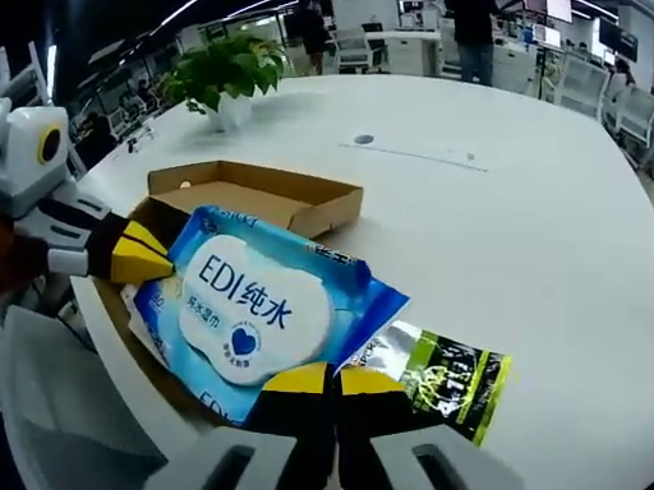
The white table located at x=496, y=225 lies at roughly 30.3 centimetres from the camera.
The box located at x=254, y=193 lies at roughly 41.0 centimetres from the camera.
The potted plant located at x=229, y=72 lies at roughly 57.0 centimetres from the camera.
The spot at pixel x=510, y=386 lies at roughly 17.6 centimetres from the camera.
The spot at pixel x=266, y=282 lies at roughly 14.5 centimetres from the camera.
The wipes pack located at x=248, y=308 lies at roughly 14.1 centimetres from the camera.
